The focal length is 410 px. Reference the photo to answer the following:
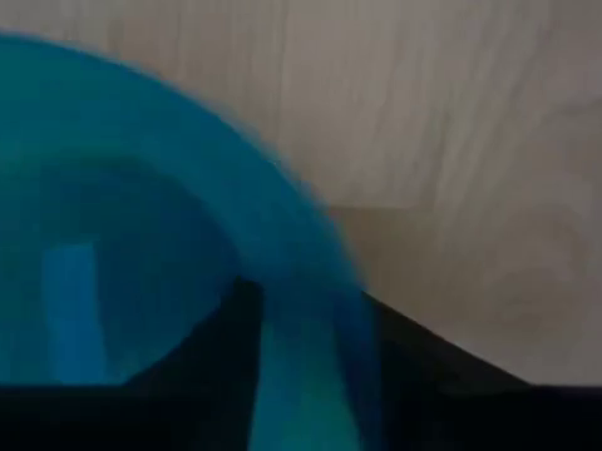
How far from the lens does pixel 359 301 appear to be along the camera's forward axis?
3.83 inches

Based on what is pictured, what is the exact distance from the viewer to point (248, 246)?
0.362 feet

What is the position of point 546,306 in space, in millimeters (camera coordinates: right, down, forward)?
(68, 23, 119)

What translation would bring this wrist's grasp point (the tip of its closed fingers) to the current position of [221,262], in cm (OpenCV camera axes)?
(-2.2, -1.0, 0.1)

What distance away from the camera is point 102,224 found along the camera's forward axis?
10.8cm

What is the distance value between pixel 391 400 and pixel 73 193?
0.093m

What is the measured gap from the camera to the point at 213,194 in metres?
0.107

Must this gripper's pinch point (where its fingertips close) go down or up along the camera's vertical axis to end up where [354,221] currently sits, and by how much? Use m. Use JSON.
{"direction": "up", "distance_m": 0.021}

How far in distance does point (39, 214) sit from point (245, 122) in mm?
63

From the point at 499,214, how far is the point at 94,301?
0.115 metres

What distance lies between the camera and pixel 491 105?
10.8cm

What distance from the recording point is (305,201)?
0.109 meters

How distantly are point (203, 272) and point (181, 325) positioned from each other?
1.7 cm

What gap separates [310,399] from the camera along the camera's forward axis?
0.377 feet

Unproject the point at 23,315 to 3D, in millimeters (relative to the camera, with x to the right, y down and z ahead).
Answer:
(-81, 26, 111)

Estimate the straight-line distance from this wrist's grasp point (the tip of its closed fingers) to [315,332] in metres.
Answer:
0.011

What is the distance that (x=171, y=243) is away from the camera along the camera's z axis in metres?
0.110

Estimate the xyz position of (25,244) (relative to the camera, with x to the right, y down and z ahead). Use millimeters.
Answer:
(-78, 6, 108)

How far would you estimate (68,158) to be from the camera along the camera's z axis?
10.3 cm

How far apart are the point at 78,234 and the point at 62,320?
27mm

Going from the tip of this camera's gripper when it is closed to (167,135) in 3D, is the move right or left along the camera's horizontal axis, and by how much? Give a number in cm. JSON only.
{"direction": "left", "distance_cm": 3.5}

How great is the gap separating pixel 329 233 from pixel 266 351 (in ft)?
0.125
